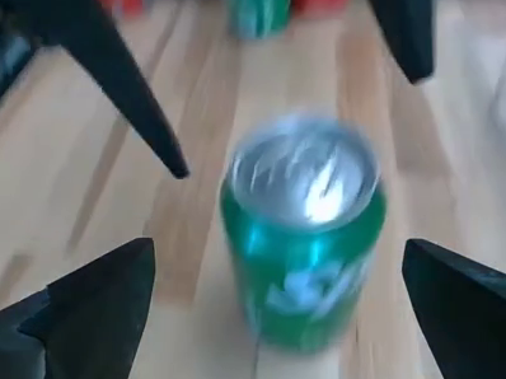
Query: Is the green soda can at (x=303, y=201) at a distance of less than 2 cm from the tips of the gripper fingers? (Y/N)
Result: N
